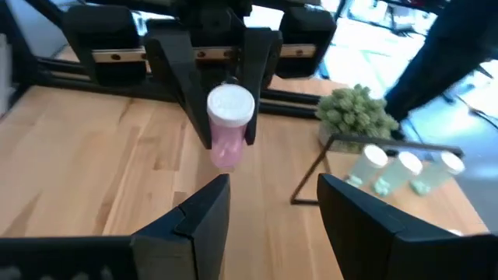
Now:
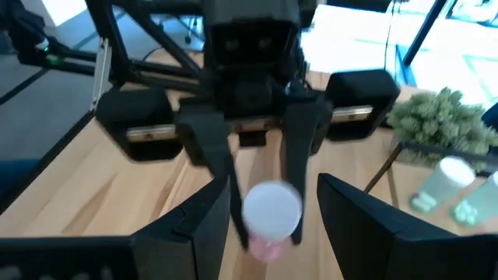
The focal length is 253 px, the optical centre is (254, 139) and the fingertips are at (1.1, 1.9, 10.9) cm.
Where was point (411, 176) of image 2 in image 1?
[341, 162]
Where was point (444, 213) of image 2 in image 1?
[368, 188]
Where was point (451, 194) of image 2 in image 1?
[373, 173]
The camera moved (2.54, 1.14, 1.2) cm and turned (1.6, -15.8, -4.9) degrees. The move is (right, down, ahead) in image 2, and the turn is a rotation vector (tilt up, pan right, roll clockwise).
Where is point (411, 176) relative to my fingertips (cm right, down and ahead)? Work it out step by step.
In image 1: (341, 162)
Lens distortion: small
With the camera's turn undone = (341, 162) rotated by (-1.6, 15.8, 4.9) degrees = (427, 185)
Disparity in x = 427 - 411 = 16 px
Pixels from centre = 427 - 254 = 173 px
Depth = (focal length · move right - pixels from centre · move ahead) / disparity = (253 · 2.54 - 173 · 1.2) / 16 = (642.62 - 207.6) / 16 = 435.02 / 16 = 27.2 cm
Right of the camera ≈ 17.1 cm
Down from the camera ≈ 4.0 cm
From the fingertips = (right, down, depth) - fingertips = (17.1, 4.0, 27.2) - (1.1, 1.9, 10.9) = (16.0, 2.1, 16.3) cm
Between the fingers? no
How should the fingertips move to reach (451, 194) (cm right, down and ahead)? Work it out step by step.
In image 1: (373, 173)
Lens distortion: small, but there's too little parallax to triangulate reliably
Depth ≈ 22.5 cm
Right of the camera ≈ 17.8 cm
Down from the camera ≈ 4.9 cm
From the fingertips = (right, down, depth) - fingertips = (17.8, 4.9, 22.5) - (1.1, 1.9, 10.9) = (16.7, 3.0, 11.6) cm
Between the fingers? no
